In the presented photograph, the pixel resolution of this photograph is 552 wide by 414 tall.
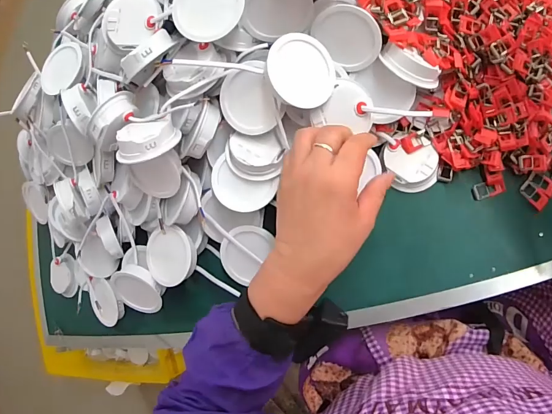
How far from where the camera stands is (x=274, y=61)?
313 mm

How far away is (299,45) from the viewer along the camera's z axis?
323 millimetres

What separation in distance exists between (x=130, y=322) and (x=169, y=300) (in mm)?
85

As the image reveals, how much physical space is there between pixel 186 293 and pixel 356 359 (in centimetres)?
22.6

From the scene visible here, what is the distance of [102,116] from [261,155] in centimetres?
17.5

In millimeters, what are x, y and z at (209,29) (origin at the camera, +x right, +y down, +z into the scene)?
(-71, -164, 328)

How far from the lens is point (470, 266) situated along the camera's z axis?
1.203ft

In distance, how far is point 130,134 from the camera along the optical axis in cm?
34.1

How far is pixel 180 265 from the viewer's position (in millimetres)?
425

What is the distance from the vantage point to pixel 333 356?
0.443 metres

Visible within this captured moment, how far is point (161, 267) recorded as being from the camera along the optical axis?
0.437 m

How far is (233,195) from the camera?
398mm

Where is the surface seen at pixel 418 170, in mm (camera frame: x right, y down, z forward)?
(150, -38, 376)

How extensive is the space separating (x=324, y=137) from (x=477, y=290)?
0.237 meters

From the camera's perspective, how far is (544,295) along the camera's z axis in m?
0.421

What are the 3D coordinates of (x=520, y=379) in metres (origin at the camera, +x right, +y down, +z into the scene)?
(0.215, 0.170, 0.270)
